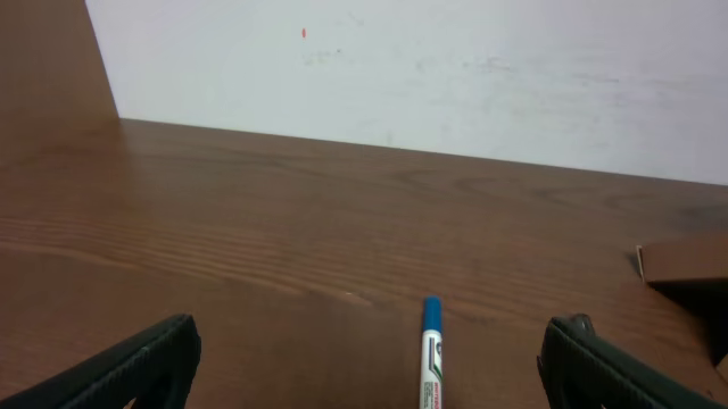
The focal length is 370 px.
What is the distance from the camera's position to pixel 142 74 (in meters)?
0.66

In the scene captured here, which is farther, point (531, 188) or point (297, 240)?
point (531, 188)

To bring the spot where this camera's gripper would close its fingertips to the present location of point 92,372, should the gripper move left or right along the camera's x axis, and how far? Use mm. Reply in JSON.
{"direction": "left", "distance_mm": 47}

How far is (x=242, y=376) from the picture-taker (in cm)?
26.1

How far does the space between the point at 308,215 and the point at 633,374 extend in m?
0.40

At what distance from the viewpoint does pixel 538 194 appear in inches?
20.23

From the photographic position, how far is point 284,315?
31.1 centimetres

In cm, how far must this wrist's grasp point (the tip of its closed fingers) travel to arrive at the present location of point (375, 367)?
19.7

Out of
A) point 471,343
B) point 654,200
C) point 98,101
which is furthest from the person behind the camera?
point 98,101

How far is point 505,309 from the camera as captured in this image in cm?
32.8

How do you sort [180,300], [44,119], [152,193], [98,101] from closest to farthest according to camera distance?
[180,300]
[152,193]
[44,119]
[98,101]

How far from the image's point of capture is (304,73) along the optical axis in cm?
59.9

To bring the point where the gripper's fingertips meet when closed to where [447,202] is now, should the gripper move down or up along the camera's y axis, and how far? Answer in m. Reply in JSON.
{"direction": "up", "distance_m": 0.038}

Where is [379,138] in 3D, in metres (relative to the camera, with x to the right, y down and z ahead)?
(0.020, -0.115, 0.630)

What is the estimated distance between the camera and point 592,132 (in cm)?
56.0

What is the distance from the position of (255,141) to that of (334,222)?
283mm

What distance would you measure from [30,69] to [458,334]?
2.307 ft

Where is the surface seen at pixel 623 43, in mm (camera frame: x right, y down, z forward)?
(347, -219, 494)

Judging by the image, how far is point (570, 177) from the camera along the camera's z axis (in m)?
0.56

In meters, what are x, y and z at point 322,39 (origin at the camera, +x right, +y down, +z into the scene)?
(-0.069, -0.257, 0.567)

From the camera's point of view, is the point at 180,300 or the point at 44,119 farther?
the point at 44,119

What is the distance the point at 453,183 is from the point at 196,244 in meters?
0.34

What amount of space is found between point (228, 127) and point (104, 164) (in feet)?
0.69

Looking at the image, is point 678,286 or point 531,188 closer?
point 678,286

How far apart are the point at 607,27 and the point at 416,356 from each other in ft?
1.63

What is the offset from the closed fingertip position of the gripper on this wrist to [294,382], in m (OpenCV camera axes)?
(-0.051, 0.091, 0.165)

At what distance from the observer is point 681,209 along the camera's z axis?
0.50 meters
